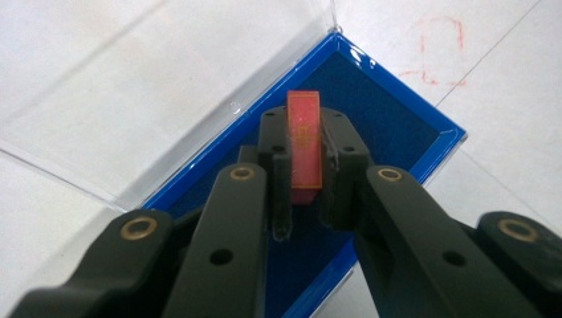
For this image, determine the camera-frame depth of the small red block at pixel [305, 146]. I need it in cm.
The camera is 10.3 cm from the small red block at pixel [305, 146].
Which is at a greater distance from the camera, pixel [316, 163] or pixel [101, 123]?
Pixel [101, 123], I'd say.
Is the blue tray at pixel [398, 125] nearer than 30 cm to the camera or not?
Yes
